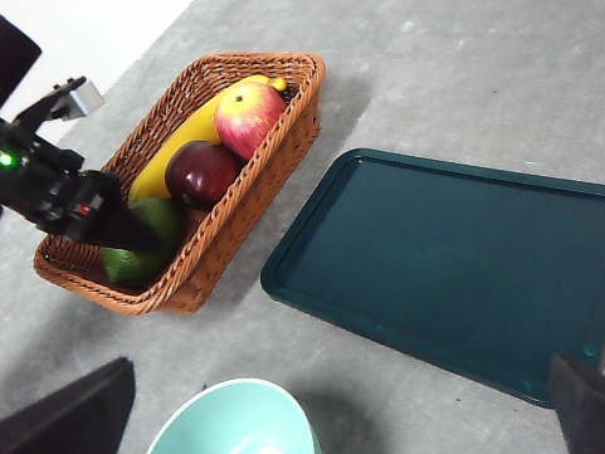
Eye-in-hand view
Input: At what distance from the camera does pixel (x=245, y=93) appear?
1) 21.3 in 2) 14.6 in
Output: 1
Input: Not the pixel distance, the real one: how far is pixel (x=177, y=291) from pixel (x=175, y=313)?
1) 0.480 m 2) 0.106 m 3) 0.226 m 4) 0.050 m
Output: 4
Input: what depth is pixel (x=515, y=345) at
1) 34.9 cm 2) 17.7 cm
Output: 1
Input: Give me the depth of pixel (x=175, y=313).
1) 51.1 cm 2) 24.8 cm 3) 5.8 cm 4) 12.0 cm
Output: 1
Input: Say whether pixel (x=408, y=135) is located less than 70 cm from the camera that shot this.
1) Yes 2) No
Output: 1
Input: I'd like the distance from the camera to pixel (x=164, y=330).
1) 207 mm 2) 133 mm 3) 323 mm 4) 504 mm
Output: 4
